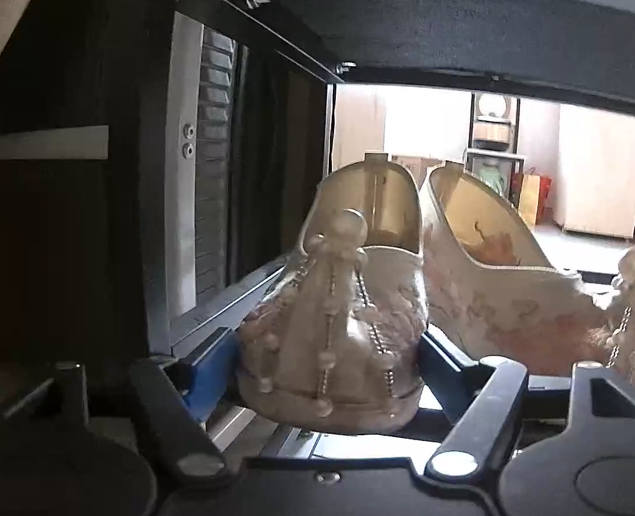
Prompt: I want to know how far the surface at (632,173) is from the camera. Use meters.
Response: approximately 2.022 meters

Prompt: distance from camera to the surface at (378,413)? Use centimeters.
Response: approximately 11.1 centimeters

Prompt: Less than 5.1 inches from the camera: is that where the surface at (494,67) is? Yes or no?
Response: no

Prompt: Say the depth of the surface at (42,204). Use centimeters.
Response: approximately 38.7 centimeters

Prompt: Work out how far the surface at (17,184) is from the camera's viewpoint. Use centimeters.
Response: approximately 39.4 centimeters

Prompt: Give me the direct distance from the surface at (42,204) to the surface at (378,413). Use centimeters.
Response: approximately 42.2 centimeters

